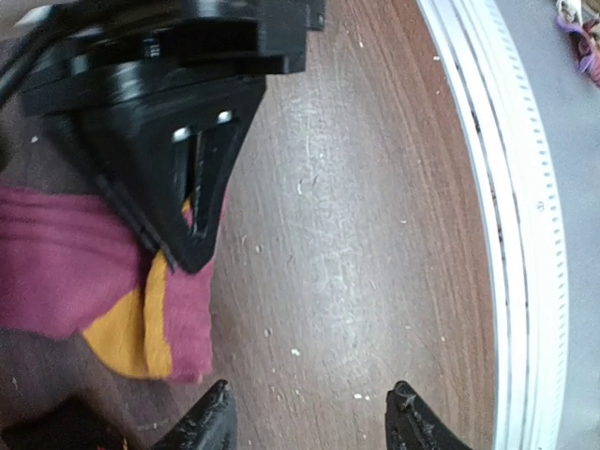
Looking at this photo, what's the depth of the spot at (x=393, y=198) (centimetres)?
18.3 cm.

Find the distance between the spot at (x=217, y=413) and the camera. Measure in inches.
2.8 in.

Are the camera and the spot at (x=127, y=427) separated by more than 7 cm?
Yep.

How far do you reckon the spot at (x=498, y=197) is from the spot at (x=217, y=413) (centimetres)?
23.8 cm.

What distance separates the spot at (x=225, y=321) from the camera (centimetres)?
14.8 cm.

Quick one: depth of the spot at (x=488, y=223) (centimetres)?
21.1 cm.

